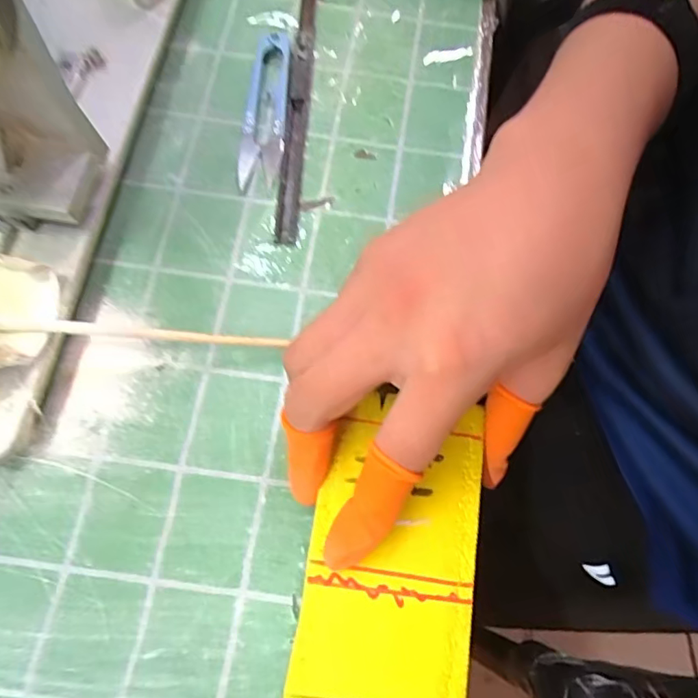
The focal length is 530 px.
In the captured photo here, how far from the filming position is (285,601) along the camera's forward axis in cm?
23.2

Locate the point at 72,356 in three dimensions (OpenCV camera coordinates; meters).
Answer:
(-0.131, 0.003, 0.266)

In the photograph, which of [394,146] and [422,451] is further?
[394,146]

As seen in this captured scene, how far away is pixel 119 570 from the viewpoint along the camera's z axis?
9.46 inches

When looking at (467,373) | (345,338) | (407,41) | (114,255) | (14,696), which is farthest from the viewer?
(407,41)

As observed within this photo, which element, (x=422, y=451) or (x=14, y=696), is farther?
(x=14, y=696)

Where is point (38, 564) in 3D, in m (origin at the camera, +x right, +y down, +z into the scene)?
(-0.132, 0.093, 0.242)

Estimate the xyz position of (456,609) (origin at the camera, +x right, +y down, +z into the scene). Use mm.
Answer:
(43, 103, 207)

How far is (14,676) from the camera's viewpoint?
0.23m

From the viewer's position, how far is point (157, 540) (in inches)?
9.55

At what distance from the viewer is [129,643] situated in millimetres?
230

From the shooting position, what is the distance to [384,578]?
8.38 inches

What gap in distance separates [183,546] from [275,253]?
147 mm

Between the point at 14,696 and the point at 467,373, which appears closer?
the point at 467,373

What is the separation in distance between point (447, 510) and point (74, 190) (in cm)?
21.6

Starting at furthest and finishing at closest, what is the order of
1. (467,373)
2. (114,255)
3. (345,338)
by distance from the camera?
1. (114,255)
2. (345,338)
3. (467,373)

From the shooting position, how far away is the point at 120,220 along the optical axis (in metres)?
0.29

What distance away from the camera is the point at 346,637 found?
0.679ft

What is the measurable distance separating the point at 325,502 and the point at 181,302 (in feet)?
0.42

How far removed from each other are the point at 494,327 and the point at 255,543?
0.14 m

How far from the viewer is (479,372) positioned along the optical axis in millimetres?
176

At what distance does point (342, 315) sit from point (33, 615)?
0.592 ft

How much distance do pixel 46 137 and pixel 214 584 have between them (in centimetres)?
21.2
